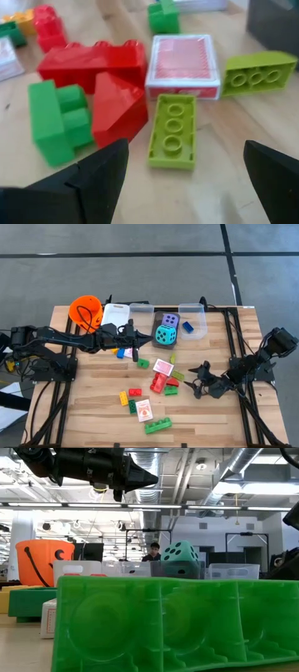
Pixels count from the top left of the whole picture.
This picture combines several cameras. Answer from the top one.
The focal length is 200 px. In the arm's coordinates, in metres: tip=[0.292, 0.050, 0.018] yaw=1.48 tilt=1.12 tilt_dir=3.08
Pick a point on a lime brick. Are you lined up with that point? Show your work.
Lime brick: pixel (173, 130)
Going straight down, the gripper lands at: (187, 178)
Gap right in the picture ≈ -0.008 m
Gap up in the picture ≈ 0.030 m
Picture right, in the arm's axes = (cos(yaw), sin(yaw)) = (cos(1.48), sin(1.48)) = (0.091, 0.996)
Picture up, in the arm's axes = (-sin(yaw), cos(yaw)) = (-0.996, 0.091)
Move = gap right · picture right + gap up · picture up = -0.008 · (0.091, 0.996) + 0.030 · (-0.996, 0.091) = (-0.031, -0.005) m
New position = tip + move = (0.292, 0.050) + (-0.031, -0.005) = (0.261, 0.045) m
Length of the move = √((-0.031)² + (-0.005)²) = 0.031 m
Lined up (within 0.02 m)? 0.031 ≥ 0.02, so no
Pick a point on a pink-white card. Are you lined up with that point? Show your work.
Pink-white card: pixel (183, 65)
Going straight down, the gripper lands at: (187, 178)
Gap right in the picture ≈ 0.003 m
Gap up in the picture ≈ 0.107 m
Picture right, in the arm's axes = (cos(yaw), sin(yaw)) = (cos(1.48), sin(1.48)) = (0.091, 0.996)
Picture up, in the arm's axes = (-sin(yaw), cos(yaw)) = (-0.996, 0.091)
Move = gap right · picture right + gap up · picture up = 0.003 · (0.091, 0.996) + 0.107 · (-0.996, 0.091) = (-0.106, 0.013) m
New position = tip + move = (0.292, 0.050) + (-0.106, 0.013) = (0.186, 0.063) m
Length of the move = √((-0.106)² + 0.013²) = 0.107 m
Lined up (within 0.02 m)? 0.107 ≥ 0.02, so no
